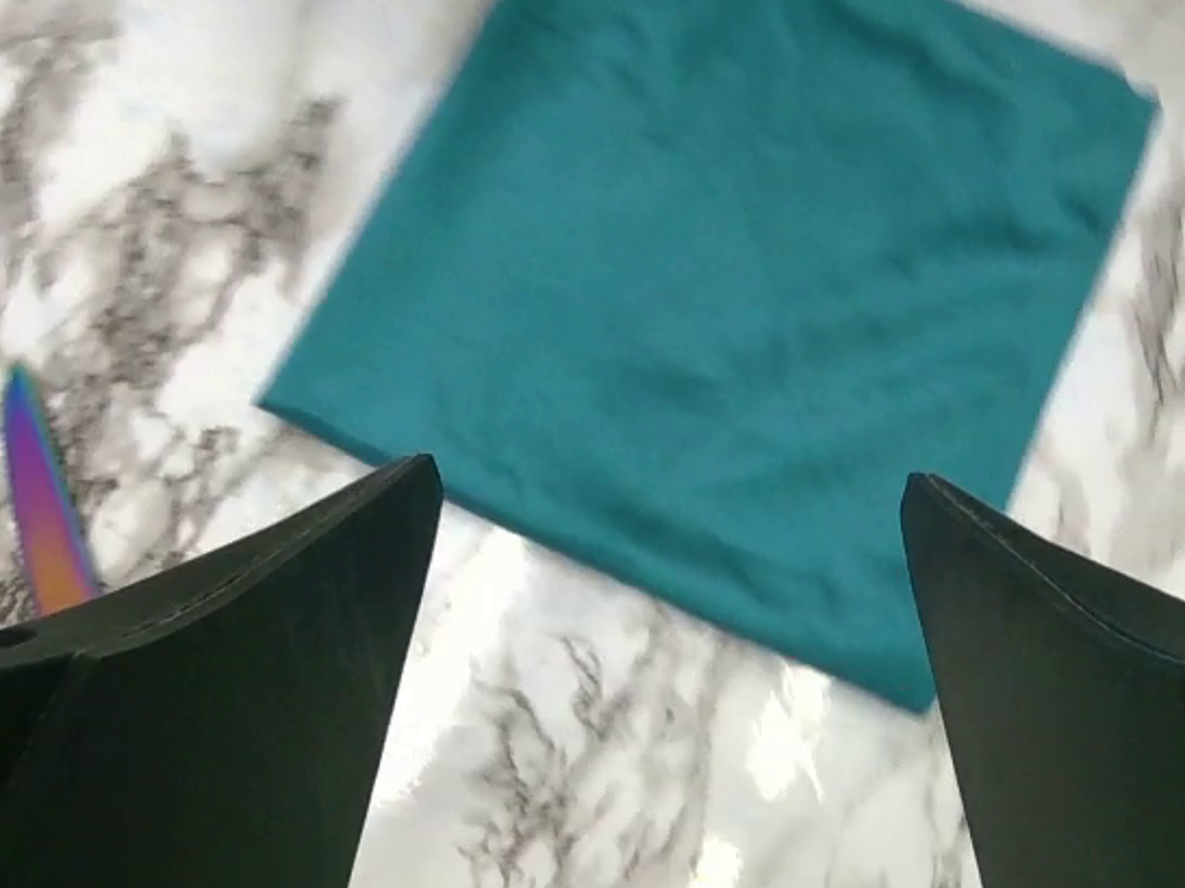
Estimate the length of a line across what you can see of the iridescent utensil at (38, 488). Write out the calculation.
Physical size ≈ 1.9 cm
Edges: (11, 497), (67, 479)
Size in the image = sqrt((67 - 11)^2 + (497 - 479)^2) = 59 px
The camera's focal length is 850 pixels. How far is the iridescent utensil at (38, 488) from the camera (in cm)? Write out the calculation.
Depth = focal length * physical size / size in the image = 850 * 1.9 / 59 = 27.4 cm
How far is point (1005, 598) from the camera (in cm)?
10.0
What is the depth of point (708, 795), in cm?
28.6
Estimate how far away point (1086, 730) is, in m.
0.079
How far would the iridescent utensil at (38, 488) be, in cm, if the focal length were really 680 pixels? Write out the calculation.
Depth = focal length * physical size / size in the image = 680 * 1.9 / 59 = 21.9 cm
